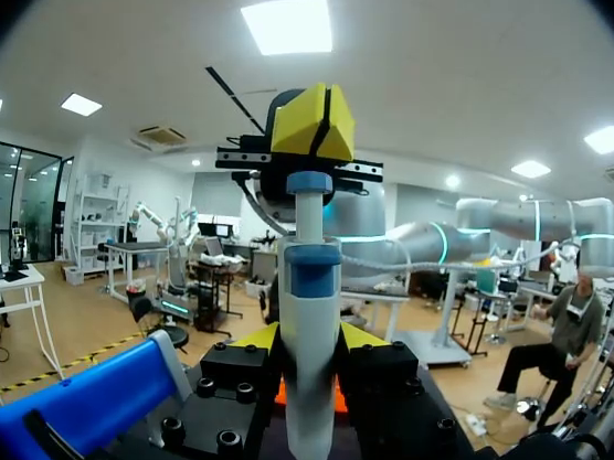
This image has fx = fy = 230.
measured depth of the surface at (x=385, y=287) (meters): 1.8
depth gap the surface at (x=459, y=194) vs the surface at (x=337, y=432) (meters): 4.7
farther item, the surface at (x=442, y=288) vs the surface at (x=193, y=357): surface at (x=442, y=288)
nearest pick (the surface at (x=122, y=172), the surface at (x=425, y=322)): surface at (x=425, y=322)
